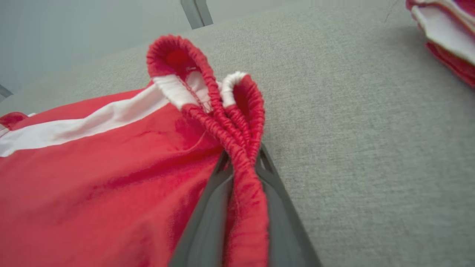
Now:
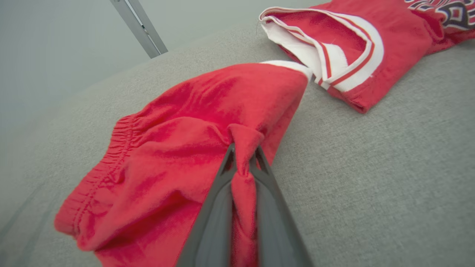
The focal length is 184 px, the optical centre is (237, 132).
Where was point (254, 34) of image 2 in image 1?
[367, 19]
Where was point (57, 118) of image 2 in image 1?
[74, 91]
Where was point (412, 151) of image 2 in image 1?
out of view
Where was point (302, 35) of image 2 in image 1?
out of view
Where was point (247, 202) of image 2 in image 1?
moved
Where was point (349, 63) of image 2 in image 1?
out of view
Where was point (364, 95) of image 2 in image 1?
out of view
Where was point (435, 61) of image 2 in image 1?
out of view
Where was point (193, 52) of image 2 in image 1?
[263, 31]
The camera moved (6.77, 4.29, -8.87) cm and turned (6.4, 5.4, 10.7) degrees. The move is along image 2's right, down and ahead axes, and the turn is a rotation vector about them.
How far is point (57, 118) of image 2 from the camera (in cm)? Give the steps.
In image 1: (74, 91)
Lens distortion: too large to triangulate
Depth ≈ 33.0 cm
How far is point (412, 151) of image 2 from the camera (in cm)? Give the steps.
In image 1: out of view, so can't triangulate
Depth ≈ 12.3 cm
